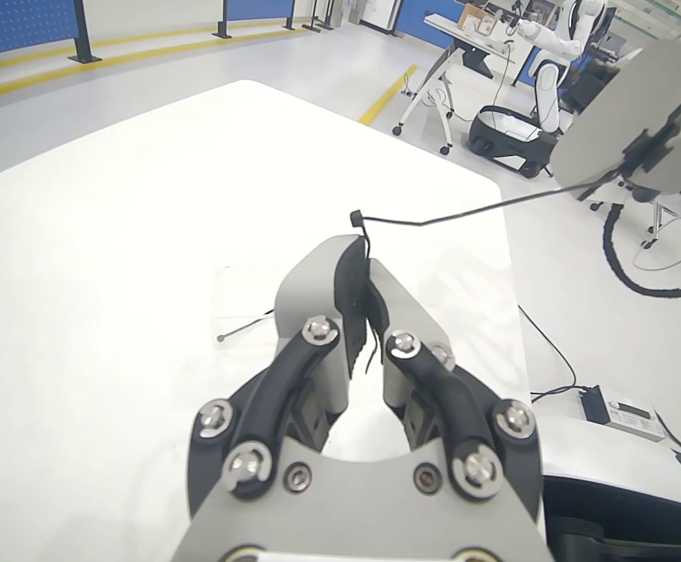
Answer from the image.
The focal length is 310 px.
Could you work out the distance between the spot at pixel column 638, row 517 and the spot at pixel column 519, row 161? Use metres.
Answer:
2.399 metres.
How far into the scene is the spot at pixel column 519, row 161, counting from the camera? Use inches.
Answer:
90.1 inches.
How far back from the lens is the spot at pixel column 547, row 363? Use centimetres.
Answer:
117.4 centimetres.
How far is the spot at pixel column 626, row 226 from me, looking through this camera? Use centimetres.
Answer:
225.0 centimetres.
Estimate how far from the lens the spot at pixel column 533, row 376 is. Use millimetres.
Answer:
1111 millimetres.
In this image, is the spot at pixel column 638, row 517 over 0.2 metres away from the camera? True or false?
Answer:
True.
